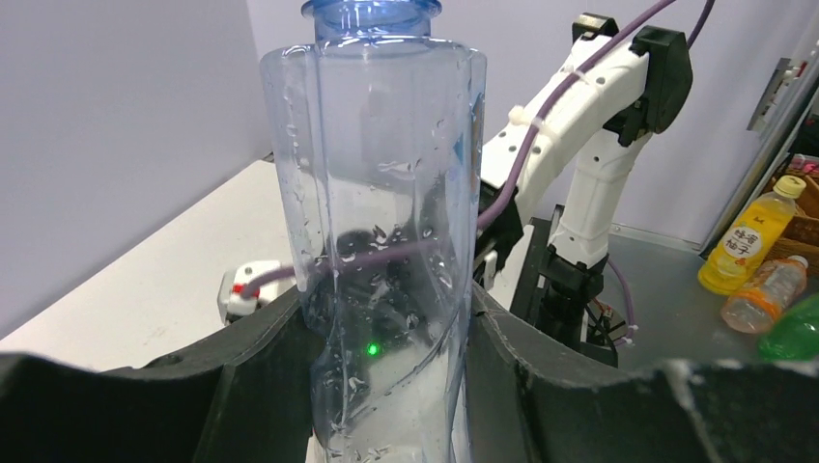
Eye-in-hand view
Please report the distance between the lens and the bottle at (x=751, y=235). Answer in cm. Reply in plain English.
From where the picture was taken, the bottle at (x=751, y=235) is about 64.3 cm away.

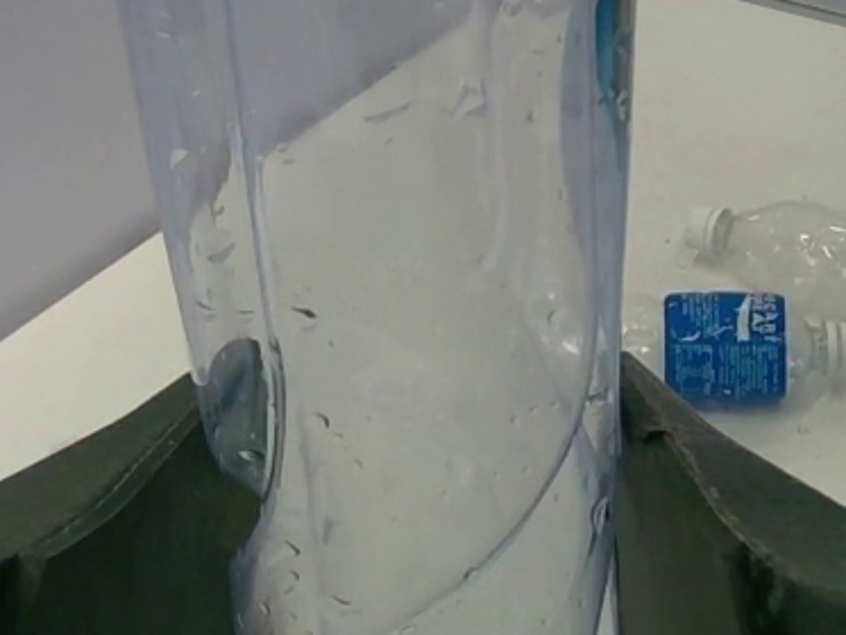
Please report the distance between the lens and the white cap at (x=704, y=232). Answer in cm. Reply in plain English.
From where the picture was taken, the white cap at (x=704, y=232) is about 67.6 cm away.

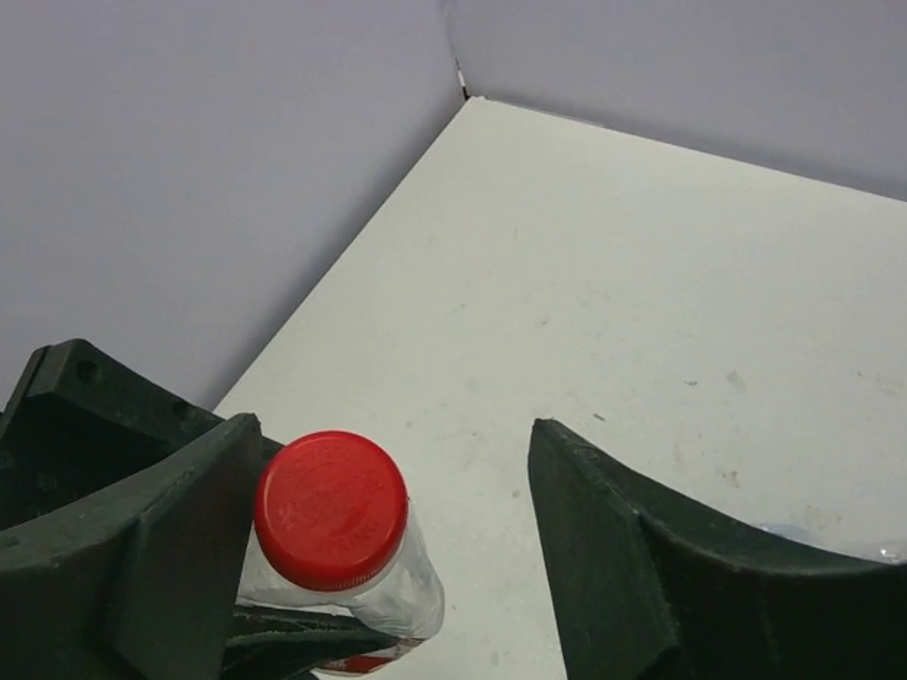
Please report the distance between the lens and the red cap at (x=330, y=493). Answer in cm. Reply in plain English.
From where the picture was taken, the red cap at (x=330, y=493) is about 12.7 cm away.

